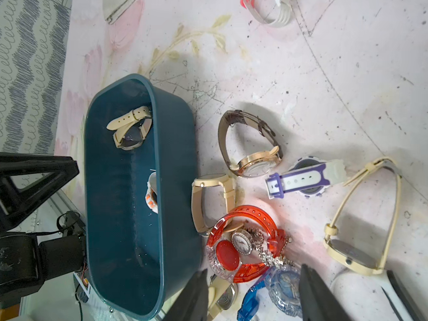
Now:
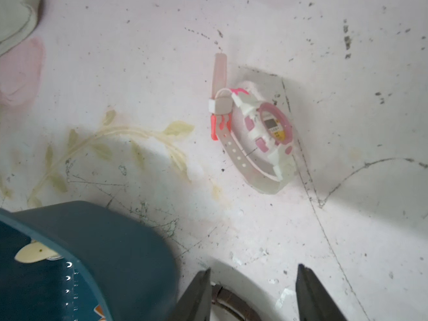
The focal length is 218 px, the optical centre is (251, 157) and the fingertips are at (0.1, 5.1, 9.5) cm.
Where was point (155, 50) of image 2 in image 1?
out of view
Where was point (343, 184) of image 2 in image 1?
[324, 14]
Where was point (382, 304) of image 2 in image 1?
[353, 89]
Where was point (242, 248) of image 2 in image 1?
[259, 86]
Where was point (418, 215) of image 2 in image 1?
[372, 15]
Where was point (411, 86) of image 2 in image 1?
out of view
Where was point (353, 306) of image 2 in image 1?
[333, 99]
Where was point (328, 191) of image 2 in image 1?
[314, 23]
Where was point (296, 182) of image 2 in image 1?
[294, 25]
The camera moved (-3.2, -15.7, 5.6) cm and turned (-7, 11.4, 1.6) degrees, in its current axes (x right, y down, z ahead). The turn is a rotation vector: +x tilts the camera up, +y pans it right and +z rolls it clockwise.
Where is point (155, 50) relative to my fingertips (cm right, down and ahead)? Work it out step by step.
Same point in image 1: out of view, so can't triangulate
Estimated depth: about 16.7 cm
Right of the camera: about -7.3 cm
Down from the camera: about -7.7 cm
Offset = (right, down, depth) - fingertips = (-7.3, -7.7, 16.7) - (0.1, 5.1, 9.5) = (-7.4, -12.8, 7.2) cm
Between the fingers? no
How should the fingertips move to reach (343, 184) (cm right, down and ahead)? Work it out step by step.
Same point in image 1: (324, 14)
Lens distortion: small, but non-square pixels can throw off triangulation
Estimated depth: about 12.9 cm
Right of the camera = (x - centre x) * depth / focal length = (343 - 251) * 12.9 / 218 = 5.4 cm
Down from the camera = (y - centre y) * depth / focal length = (184 - 157) * 12.9 / 218 = 1.6 cm
Offset = (right, down, depth) - fingertips = (5.4, 1.6, 12.9) - (0.1, 5.1, 9.5) = (5.3, -3.5, 3.4) cm
Between the fingers? no
